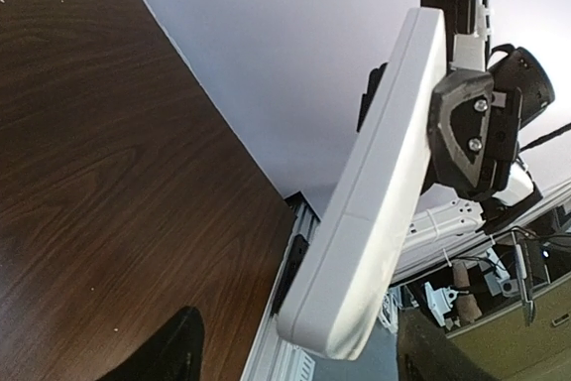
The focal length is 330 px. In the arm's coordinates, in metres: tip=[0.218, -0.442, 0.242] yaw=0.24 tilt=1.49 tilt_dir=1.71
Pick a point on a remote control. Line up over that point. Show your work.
Remote control: at (382, 192)
Spot straight below the gripper: (299, 325)
Error right in the image ~ -0.019 m, ignoring height (the point only appears right of the landing spot because of the viewpoint)
Error up in the image ~ 0.016 m
Image right, in the arm's axes = (cos(yaw), sin(yaw)) = (cos(0.24), sin(0.24)) = (0.971, 0.238)
Image up, in the arm's axes = (-sin(yaw), cos(yaw)) = (-0.238, 0.971)
Move = error right * image right + error up * image up = -0.019 * (0.971, 0.238) + 0.016 * (-0.238, 0.971) = (-0.022, 0.011) m
Target = tip + move = (0.218, -0.442) + (-0.022, 0.011) = (0.196, -0.431) m
Length of the move = sqrt((-0.022)**2 + 0.011**2) = 0.025 m
Lined up before the move (within 0.02 m)? 0.025 >= 0.02, so no
